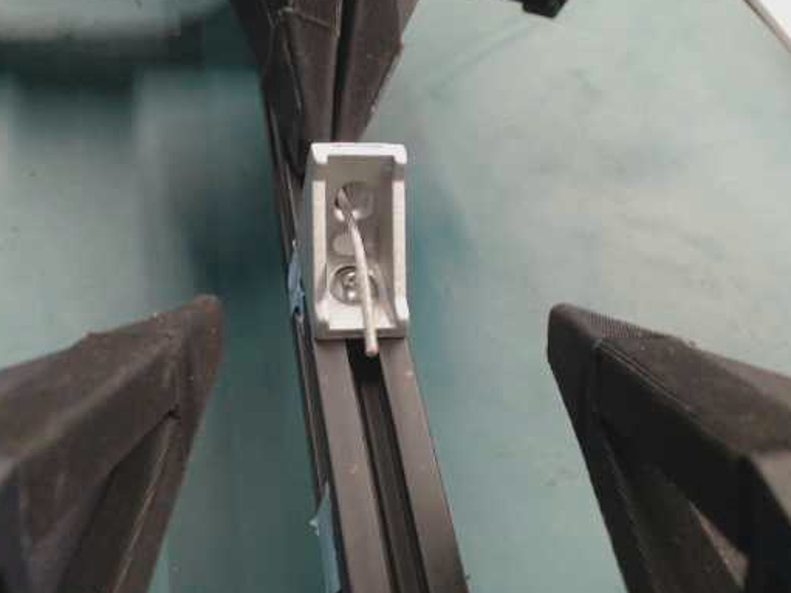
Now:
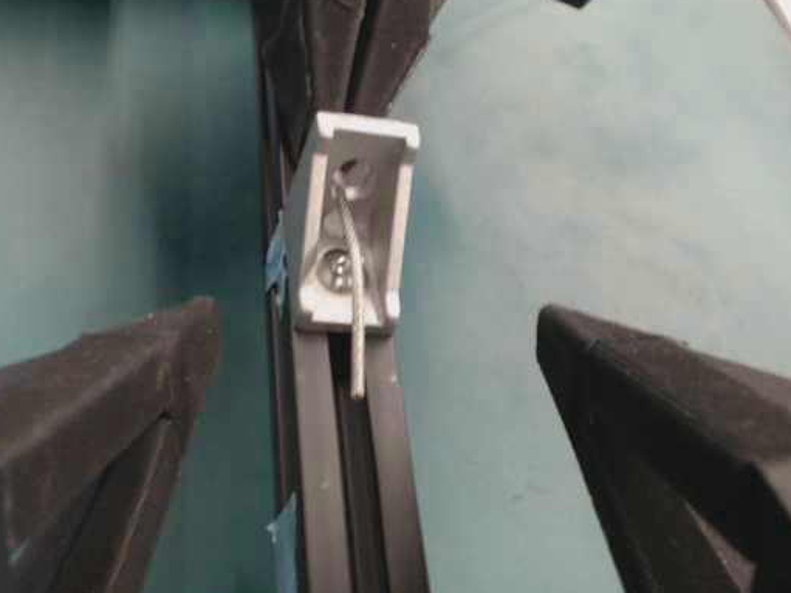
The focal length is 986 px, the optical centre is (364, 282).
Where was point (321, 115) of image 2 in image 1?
[315, 145]
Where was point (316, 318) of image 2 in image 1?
[332, 327]
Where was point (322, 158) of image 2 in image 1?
[321, 183]
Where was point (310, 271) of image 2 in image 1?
[324, 288]
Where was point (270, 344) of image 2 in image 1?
[298, 362]
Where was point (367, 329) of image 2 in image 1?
[379, 331]
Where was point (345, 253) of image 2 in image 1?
[355, 268]
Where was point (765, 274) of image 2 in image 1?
[776, 256]
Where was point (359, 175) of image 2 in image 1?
[359, 197]
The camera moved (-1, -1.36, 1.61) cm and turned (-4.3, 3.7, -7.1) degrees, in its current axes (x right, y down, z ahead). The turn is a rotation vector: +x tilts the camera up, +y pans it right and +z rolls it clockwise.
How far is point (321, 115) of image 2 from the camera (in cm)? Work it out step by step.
In image 1: (315, 145)
Lens distortion: small
Without the rotation = (315, 145) rotated by (4.3, -3.7, 7.1) degrees = (272, 59)
Disparity in y = 59 − 115 = -56 px
Pixels from centre = 59 − 282 = -223 px
Depth = (focal length × move down − pixels from centre × move ahead) / disparity = (986 × (-1.36) − (-223) × 1.61) / (-56) = (-1340.96 − (-359.03)) / (-56) = -981.93 / (-56) = 17.5 cm
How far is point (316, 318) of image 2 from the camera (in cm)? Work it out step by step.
In image 1: (332, 327)
Lens distortion: small
Without the rotation = (332, 327) rotated by (4.3, -3.7, 7.1) degrees = (267, 245)
Disparity in y = 245 − 318 = -73 px
Pixels from centre = 245 − 282 = -37 px
Depth = (focal length × move down − pixels from centre × move ahead) / disparity = (986 × (-1.36) − (-37) × 1.61) / (-73) = (-1340.96 − (-59.57)) / (-73) = -1281.39 / (-73) = 17.6 cm
